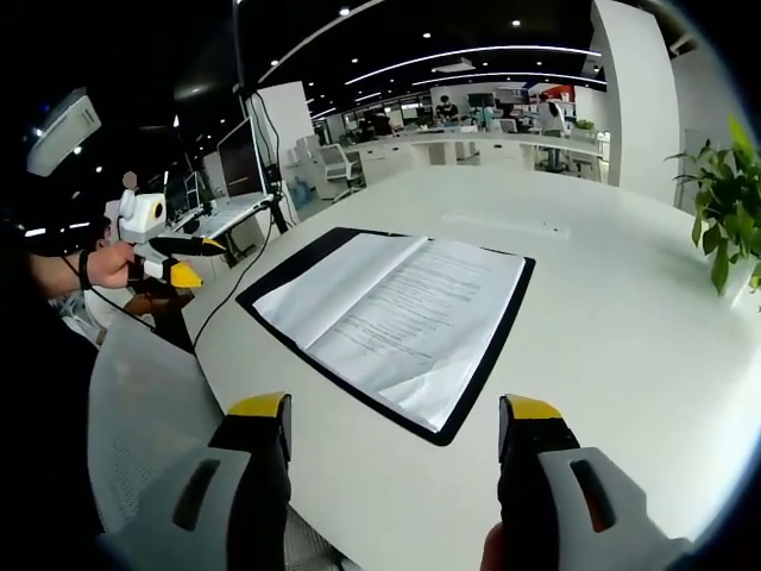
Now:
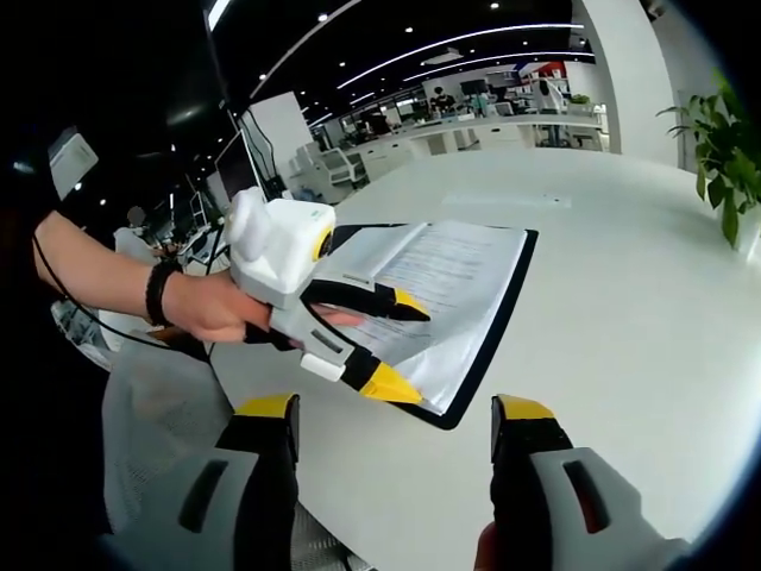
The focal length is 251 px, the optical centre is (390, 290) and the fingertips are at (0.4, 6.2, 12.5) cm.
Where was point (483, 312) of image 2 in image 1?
[480, 333]
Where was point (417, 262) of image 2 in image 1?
[417, 278]
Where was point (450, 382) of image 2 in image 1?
[446, 402]
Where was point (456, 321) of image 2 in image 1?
[453, 340]
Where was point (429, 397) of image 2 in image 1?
[426, 416]
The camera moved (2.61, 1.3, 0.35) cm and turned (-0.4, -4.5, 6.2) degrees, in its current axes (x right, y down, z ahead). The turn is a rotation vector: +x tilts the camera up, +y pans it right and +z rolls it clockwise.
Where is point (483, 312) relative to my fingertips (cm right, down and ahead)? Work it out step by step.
In image 1: (480, 333)
Lens distortion: small
Corrected for the turn = (480, 333) rotated by (0.4, 4.5, -6.2) degrees = (507, 321)
Disparity in x = 507 - 483 = 24 px
Pixels from centre = 507 - 390 = 117 px
Depth = (focal length · move right - pixels from centre · move ahead) / disparity = (251 · 2.61 - 117 · 0.35) / 24 = (655.11 - 40.95) / 24 = 614.16 / 24 = 25.6 cm
Right of the camera ≈ 10.0 cm
Down from the camera ≈ 2.3 cm
From the fingertips = (right, down, depth) - fingertips = (10.0, 2.3, 25.6) - (0.4, 6.2, 12.5) = (9.6, -3.9, 13.1) cm
Between the fingers? no
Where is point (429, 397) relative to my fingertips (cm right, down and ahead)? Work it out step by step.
In image 1: (426, 416)
Lens distortion: small
Corrected for the turn = (426, 416) rotated by (0.4, 4.5, -6.2) degrees = (460, 410)
Disparity in x = 460 - 429 = 31 px
Pixels from centre = 460 - 390 = 70 px
Depth = (focal length · move right - pixels from centre · move ahead) / disparity = (251 · 2.61 - 70 · 0.35) / 31 = (655.11 - 24.5) / 31 = 630.61 / 31 = 20.3 cm
Right of the camera ≈ 3.4 cm
Down from the camera ≈ 9.3 cm
From the fingertips = (right, down, depth) - fingertips = (3.4, 9.3, 20.3) - (0.4, 6.2, 12.5) = (3.0, 3.1, 7.8) cm
Between the fingers? no
